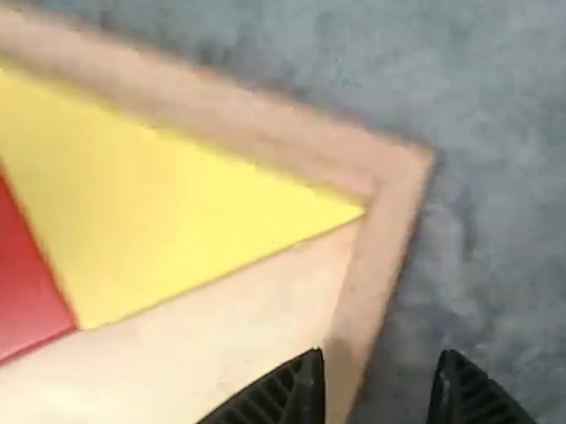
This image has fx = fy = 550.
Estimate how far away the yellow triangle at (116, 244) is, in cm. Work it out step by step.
True size: about 4.9 cm
Opposite edges: (83, 327), (164, 129)
Size in pixels = sqrt((164 - 83)^2 + (327 - 129)^2) = 214 px
Distance = focal length * true size / size in pixels = 550 * 4.9 / 214 = 12.6 cm
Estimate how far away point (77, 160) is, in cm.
12.6
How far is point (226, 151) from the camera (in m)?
0.13
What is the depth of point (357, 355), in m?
0.13
